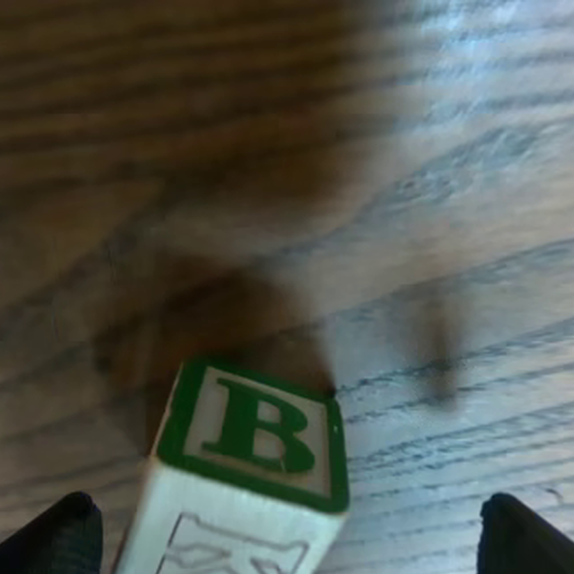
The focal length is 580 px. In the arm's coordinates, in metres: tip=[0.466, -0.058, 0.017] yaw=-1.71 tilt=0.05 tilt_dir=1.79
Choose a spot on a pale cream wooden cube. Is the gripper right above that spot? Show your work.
Pale cream wooden cube: pixel (246, 498)
Going straight down, the gripper lands at: (275, 525)
Error right in the picture ≈ -0.003 m
Error up in the picture ≈ 0.015 m
Picture right, in the arm's axes = (cos(yaw), sin(yaw)) = (cos(-1.71), sin(-1.71)) = (-0.139, -0.990)
Picture up, in the arm's axes = (-sin(yaw), cos(yaw)) = (0.990, -0.139)
Move = error right · picture right + error up · picture up = -0.003 · (-0.139, -0.990) + 0.015 · (0.990, -0.139) = (0.015, 0.001) m
Goal = tip + move = (0.466, -0.058) + (0.015, 0.001) = (0.481, -0.057) m
Length of the move = √(0.015² + 0.001²) = 0.015 m
Lined up (within 0.02 m)? 0.015 < 0.02, so yes
